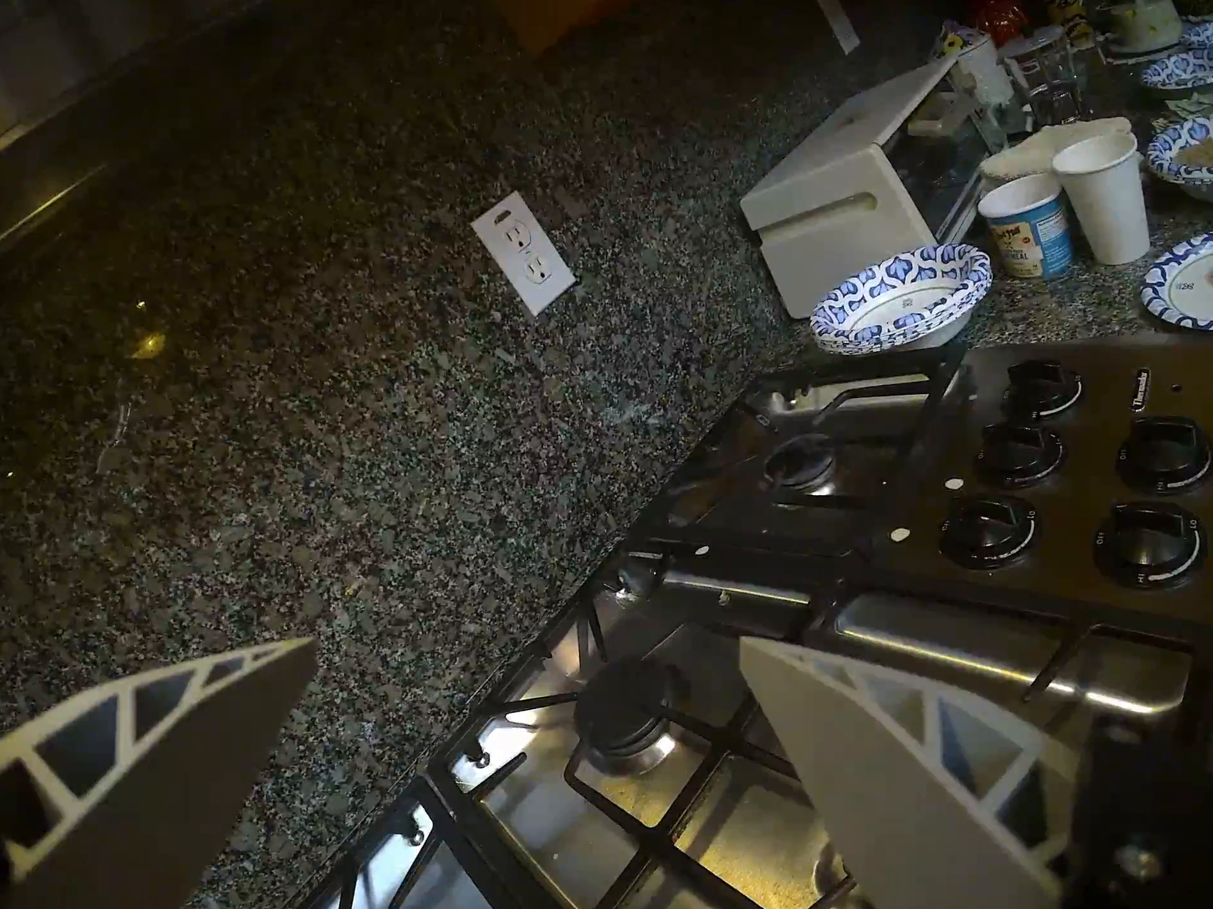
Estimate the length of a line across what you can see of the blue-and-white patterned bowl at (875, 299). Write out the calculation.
Physical size ≈ 17.5 cm
Opposite edges: (810, 320), (990, 284)
Apparent size = √((990 - 810)² + (320 - 284)²) = 184 px
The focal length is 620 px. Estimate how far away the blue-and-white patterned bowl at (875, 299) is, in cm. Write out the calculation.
Depth = focal length × physical size / apparent size = 620 × 17.5 / 184 = 59.0 cm
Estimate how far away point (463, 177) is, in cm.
59.7
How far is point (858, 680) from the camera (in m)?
0.084
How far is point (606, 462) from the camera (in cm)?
69.5
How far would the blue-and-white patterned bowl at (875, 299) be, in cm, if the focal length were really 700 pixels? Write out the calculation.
Depth = focal length × physical size / apparent size = 700 × 17.5 / 184 = 66.6 cm
